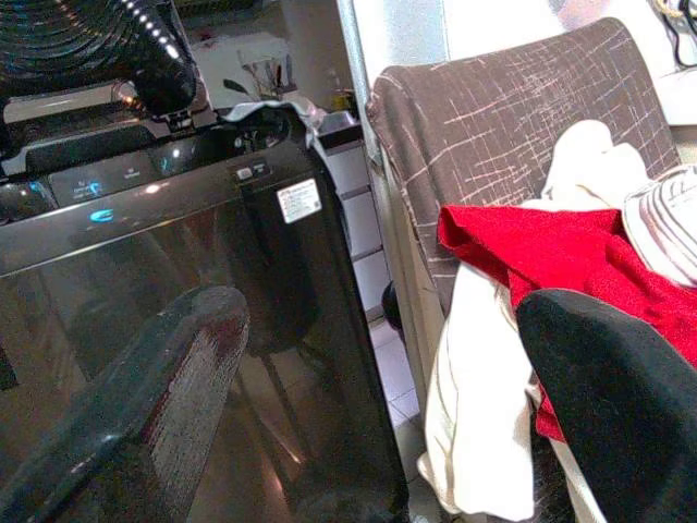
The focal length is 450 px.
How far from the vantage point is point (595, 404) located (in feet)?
0.245

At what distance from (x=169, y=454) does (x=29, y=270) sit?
45.3 cm

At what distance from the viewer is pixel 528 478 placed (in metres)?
0.344

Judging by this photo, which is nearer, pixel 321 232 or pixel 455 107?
pixel 455 107

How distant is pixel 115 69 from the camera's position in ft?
1.914

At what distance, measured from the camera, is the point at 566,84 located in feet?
1.557

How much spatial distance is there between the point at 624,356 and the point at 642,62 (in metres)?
0.632

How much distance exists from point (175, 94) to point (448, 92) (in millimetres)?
408

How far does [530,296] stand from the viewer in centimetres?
10.1

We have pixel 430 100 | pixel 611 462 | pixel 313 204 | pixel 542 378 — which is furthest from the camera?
pixel 313 204

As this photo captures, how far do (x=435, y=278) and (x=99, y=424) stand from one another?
37.1 centimetres

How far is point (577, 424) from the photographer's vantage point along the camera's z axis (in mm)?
81

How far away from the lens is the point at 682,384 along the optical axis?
0.062 m

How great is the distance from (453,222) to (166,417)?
0.342 m

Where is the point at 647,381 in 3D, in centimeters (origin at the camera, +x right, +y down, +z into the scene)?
(4.2, 1.7, 6.3)

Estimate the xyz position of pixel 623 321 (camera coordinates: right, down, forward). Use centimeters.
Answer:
(4.5, 1.0, 7.4)

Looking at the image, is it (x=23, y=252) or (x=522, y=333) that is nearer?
(x=522, y=333)

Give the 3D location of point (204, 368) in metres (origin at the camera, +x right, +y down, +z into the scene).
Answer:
(-0.026, 0.019, 0.078)

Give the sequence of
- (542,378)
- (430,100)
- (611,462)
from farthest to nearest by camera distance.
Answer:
(430,100) → (542,378) → (611,462)

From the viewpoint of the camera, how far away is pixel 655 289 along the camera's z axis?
27.7cm

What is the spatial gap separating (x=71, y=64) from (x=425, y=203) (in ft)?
1.618

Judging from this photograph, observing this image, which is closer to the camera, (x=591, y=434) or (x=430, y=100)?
(x=591, y=434)

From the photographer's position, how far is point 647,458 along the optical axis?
6.4 cm
